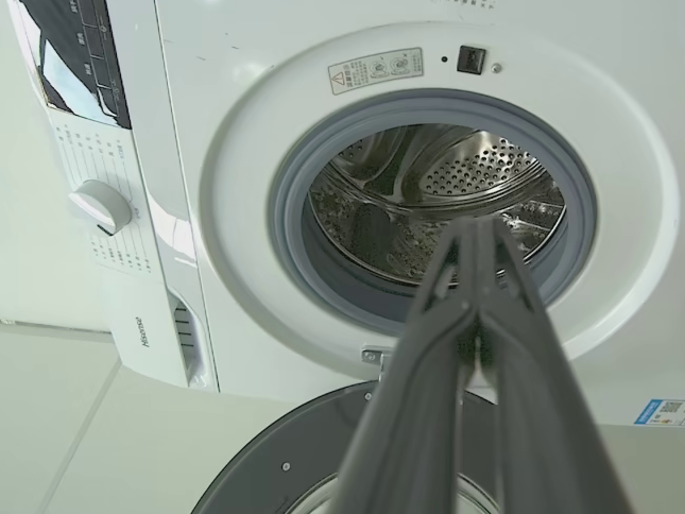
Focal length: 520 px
Estimate how far from the lens the spot at pixel (369, 339) is.
Options: 342 millimeters | 688 millimeters
Answer: 688 millimeters
For the log: distance between the spot at pixel (295, 279) and the spot at pixel (678, 52)?
Options: 839 millimeters | 451 millimeters
Answer: 451 millimeters
how far is the spot at pixel (49, 211) from the spot at pixel (566, 298) in real life
Options: 3136 millimeters | 1892 millimeters | 5197 millimeters | 1142 millimeters
Answer: 1142 millimeters
Depth comparison between the spot at pixel (295, 279) and the spot at pixel (216, 148): which is farther?
Options: the spot at pixel (216, 148) | the spot at pixel (295, 279)
Answer: the spot at pixel (295, 279)
Of the spot at pixel (566, 298) and the spot at pixel (678, 52), which has the smaller depth?
Options: the spot at pixel (678, 52) | the spot at pixel (566, 298)
Answer: the spot at pixel (678, 52)
camera to the spot at pixel (49, 211) distance pls
Options: 1297 millimeters | 11034 millimeters | 2648 millimeters | 5405 millimeters
Answer: 1297 millimeters
what is distance of the spot at pixel (197, 2) to the camera
Options: 206 millimeters | 406 millimeters
Answer: 406 millimeters
What is the Euclidean distance between the spot at pixel (197, 2) and the spot at pixel (369, 339)?
Options: 124 millimeters | 284 millimeters | 188 millimeters | 430 millimeters
Answer: 430 millimeters
